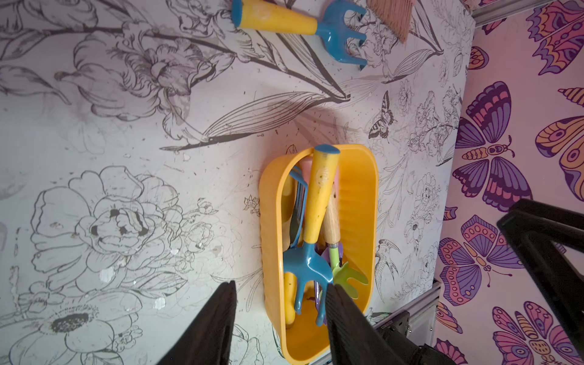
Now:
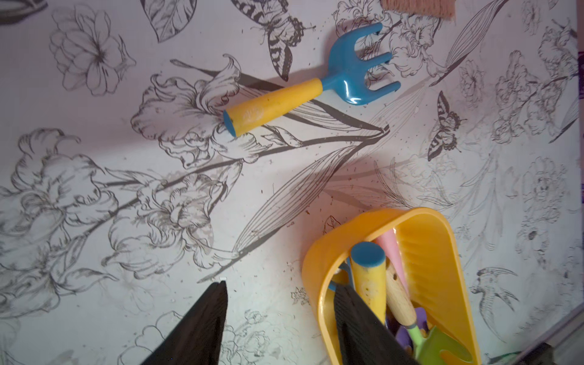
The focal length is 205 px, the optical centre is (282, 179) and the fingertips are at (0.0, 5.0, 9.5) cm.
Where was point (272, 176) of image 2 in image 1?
[257, 84]
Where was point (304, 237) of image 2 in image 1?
[268, 153]
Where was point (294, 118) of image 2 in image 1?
[287, 45]
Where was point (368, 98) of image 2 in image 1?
[344, 59]
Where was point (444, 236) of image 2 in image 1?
[371, 183]
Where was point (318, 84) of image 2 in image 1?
[314, 24]
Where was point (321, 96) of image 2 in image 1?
[311, 39]
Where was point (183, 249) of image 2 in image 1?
[155, 107]
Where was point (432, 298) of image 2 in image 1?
[350, 238]
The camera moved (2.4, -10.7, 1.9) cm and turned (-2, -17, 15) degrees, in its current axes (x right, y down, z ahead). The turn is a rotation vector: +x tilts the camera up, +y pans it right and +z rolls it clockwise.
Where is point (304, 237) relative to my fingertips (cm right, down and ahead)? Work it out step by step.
In image 1: (268, 153)
Lens distortion: small
Without the rotation = (268, 153) rotated by (2, 17, -15) degrees = (322, 142)
Shift in y = 142 - 237 = -95 px
Pixels from centre = 142 - 179 = -37 px
Depth = (focal length * move down - pixels from centre * move ahead) / shift = (205 * (-10.7) - (-37) * 1.9) / (-95) = (-2193.5 - (-70.3)) / (-95) = -2123.2 / (-95) = 22.3 cm
Right of the camera: about 2.4 cm
Down from the camera: about 5.9 cm
From the fingertips = (right, down, depth) - fingertips = (2.4, 5.9, 22.3) - (0.0, 5.0, 9.5) = (2.4, 0.9, 12.8) cm
Between the fingers? no
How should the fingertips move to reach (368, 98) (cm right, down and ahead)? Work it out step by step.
In image 1: (344, 59)
Lens distortion: small
Without the rotation = (344, 59) rotated by (2, 17, -15) degrees = (379, 11)
Shift in y = 11 - 98 = -87 px
Pixels from centre = 11 - 179 = -168 px
Depth = (focal length * move down - pixels from centre * move ahead) / shift = (205 * (-10.7) - (-168) * 1.9) / (-87) = (-2193.5 - (-319.2)) / (-87) = -1874.3 / (-87) = 21.5 cm
Right of the camera: about 9.0 cm
Down from the camera: about -8.0 cm
From the fingertips = (right, down, depth) - fingertips = (9.0, -8.0, 21.5) - (0.0, 5.0, 9.5) = (9.0, -13.0, 12.0) cm
Between the fingers? no
